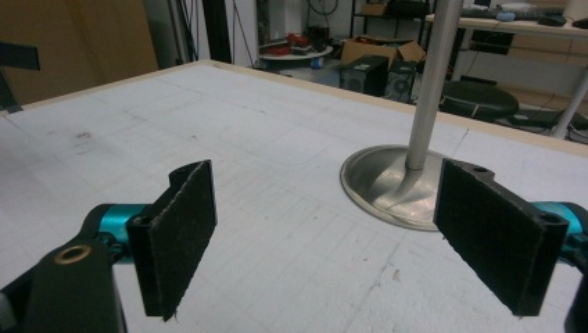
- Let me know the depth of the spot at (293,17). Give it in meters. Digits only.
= 2.989
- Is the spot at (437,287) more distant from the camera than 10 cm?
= yes
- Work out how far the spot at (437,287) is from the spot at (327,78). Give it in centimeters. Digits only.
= 257.9
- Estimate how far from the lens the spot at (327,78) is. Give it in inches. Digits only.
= 103.8
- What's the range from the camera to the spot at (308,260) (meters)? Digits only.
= 0.236
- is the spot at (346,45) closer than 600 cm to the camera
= yes
